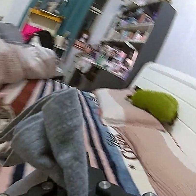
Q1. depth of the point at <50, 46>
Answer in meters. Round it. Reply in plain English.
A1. The camera is separated from the point at <50, 46> by 1.9 m.

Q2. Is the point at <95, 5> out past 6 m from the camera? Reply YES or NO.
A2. NO.

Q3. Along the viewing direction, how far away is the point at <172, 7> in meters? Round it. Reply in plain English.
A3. Along the camera's viewing axis, the point at <172, 7> is 1.5 m out.

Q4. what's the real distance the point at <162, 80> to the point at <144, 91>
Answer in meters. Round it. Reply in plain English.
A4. The distance of the point at <162, 80> from the point at <144, 91> is about 0.4 m.

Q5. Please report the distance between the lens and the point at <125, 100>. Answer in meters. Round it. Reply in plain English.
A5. The range from the camera to the point at <125, 100> is 1.2 m.

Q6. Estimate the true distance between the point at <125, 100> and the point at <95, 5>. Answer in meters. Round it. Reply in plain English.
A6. Going straight from the point at <125, 100> to the point at <95, 5> covers 2.5 m.

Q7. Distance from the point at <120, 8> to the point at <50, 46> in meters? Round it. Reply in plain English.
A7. Going straight from the point at <50, 46> to the point at <120, 8> covers 1.8 m.

